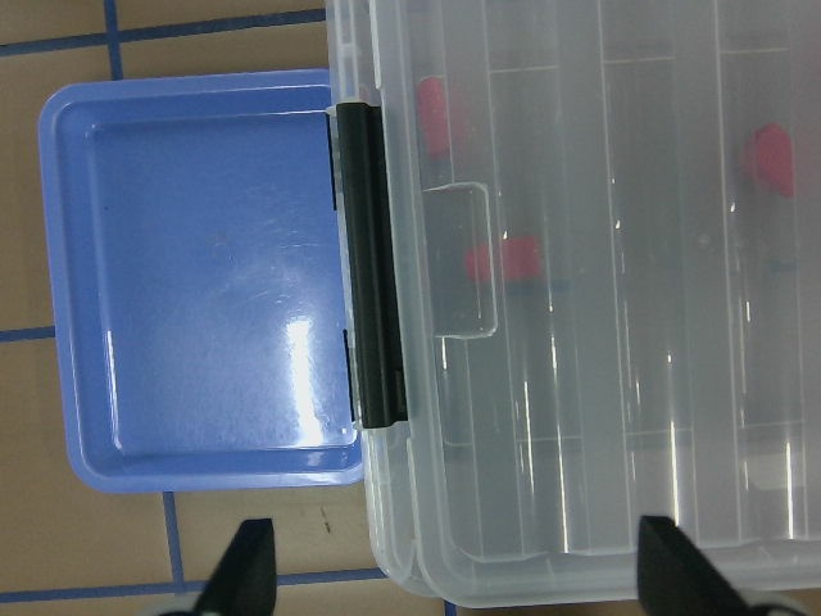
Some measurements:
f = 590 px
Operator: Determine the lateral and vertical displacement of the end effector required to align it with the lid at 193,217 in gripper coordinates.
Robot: Left 0.200m and up 0.099m
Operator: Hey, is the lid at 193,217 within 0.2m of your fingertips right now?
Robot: No
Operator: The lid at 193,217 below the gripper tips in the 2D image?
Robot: No
